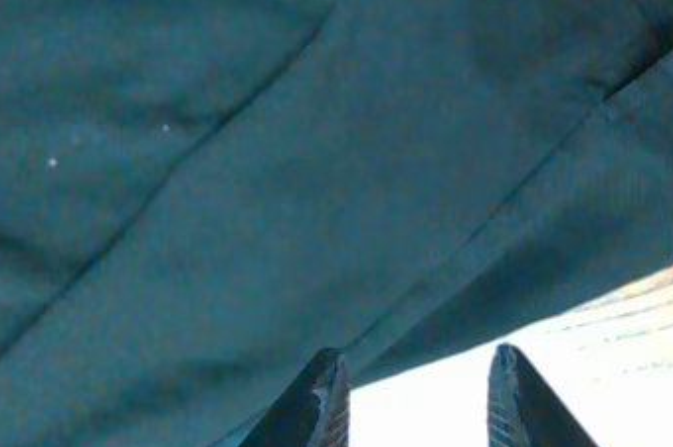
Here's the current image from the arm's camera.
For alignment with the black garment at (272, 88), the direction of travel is left.
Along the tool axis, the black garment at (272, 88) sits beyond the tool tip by 17.7 centimetres.
